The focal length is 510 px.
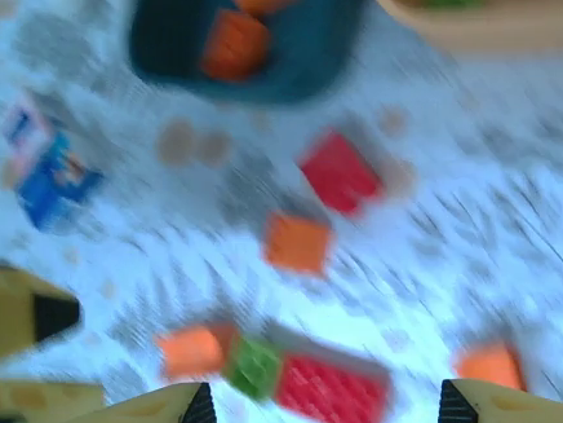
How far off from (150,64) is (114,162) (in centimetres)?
11.3

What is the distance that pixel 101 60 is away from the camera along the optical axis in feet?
1.582

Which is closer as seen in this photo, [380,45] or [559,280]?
[559,280]

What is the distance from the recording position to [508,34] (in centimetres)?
24.6

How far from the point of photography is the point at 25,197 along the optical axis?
1.497 feet

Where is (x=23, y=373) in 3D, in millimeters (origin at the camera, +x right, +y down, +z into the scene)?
(-225, 142, 458)

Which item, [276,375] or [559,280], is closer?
[559,280]

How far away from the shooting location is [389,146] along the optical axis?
316 mm

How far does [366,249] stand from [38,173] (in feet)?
0.995

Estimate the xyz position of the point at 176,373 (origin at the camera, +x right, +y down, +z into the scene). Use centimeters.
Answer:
(-7.1, 11.0, 35.0)

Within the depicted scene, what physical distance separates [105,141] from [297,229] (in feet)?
0.765

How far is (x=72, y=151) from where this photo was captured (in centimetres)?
43.4

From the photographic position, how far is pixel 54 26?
0.531 metres

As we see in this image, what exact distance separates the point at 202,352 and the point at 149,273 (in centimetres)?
9.9

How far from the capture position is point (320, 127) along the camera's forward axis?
345mm

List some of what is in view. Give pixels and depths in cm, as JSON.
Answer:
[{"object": "red plate", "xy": [331, 392], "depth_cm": 28.6}]

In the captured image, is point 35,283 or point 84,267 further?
point 84,267

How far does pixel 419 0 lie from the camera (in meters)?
0.307
